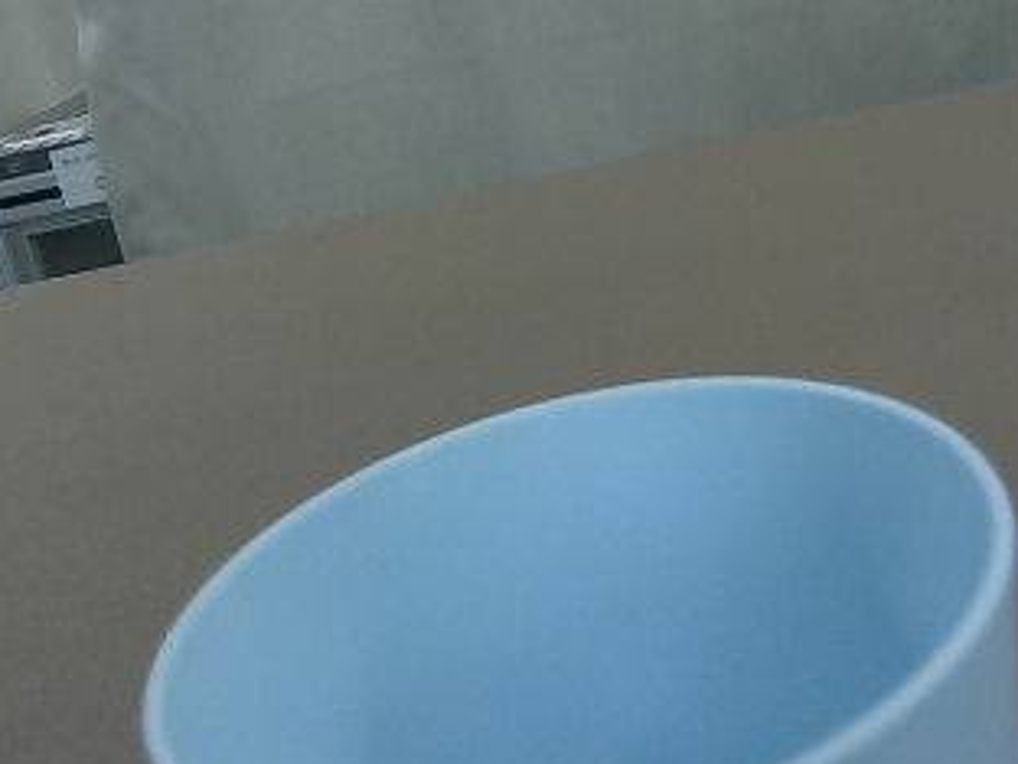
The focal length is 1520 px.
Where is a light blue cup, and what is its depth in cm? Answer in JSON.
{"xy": [641, 661], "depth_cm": 19.6}
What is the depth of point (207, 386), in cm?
46.8
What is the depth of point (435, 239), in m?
0.578
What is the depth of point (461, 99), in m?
1.199
